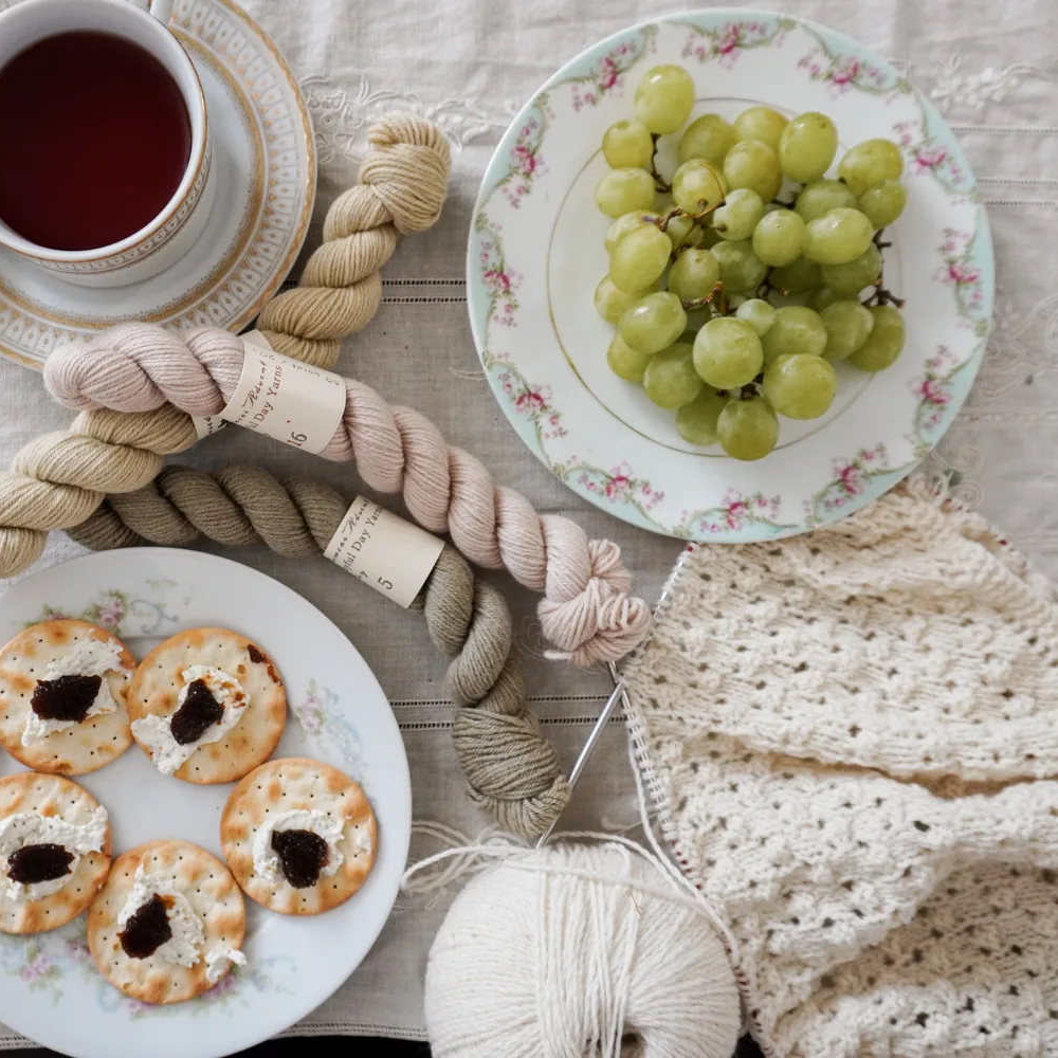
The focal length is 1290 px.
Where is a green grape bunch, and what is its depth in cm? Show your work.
Pixel: (745, 263)
Opposite edges: (681, 68), (777, 443)
Span in pixels = √((777 − 681)² + (443 − 68)²) = 387 px
Actual span ≈ 14.5 cm
Distance from the camera = focal length × actual span ÷ span in pixels = 1290 × 14.5 ÷ 387 = 48.3 cm
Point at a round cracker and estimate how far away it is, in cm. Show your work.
Pixel: (8, 805)
Opposite edges: (20, 932), (30, 771)
Span in pixels = √((30 − 20)² + (932 − 771)²) = 161 px
Actual span ≈ 6.3 cm
Distance from the camera = focal length × actual span ÷ span in pixels = 1290 × 6.3 ÷ 161 = 50.5 cm
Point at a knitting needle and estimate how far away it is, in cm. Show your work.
Pixel: (591, 741)
Opposite edges: (540, 847), (617, 667)
Span in pixels = √((617 − 540)² + (847 − 667)²) = 196 px
Actual span ≈ 7.9 cm
Distance from the camera = focal length × actual span ÷ span in pixels = 1290 × 7.9 ÷ 196 = 52.0 cm
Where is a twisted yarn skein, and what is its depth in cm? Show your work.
Pixel: (387, 467)
Opposite edges: (102, 334), (646, 609)
Span in pixels = √((646 − 102)² + (609 − 334)²) = 610 px
Actual span ≈ 23.0 cm
Distance from the camera = focal length × actual span ÷ span in pixels = 1290 × 23.0 ÷ 610 = 48.6 cm
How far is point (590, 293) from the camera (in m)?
0.514
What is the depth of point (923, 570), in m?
0.509
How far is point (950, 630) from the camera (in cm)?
51.7
